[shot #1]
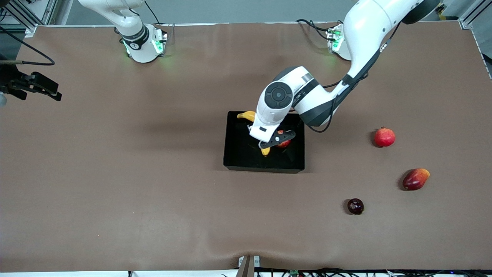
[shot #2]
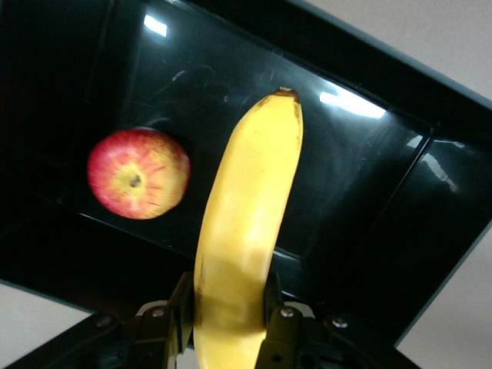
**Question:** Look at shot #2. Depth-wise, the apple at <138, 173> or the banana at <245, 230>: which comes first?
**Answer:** the banana

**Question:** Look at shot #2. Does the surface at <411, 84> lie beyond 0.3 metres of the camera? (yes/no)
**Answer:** no

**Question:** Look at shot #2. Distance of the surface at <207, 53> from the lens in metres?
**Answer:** 0.250 metres

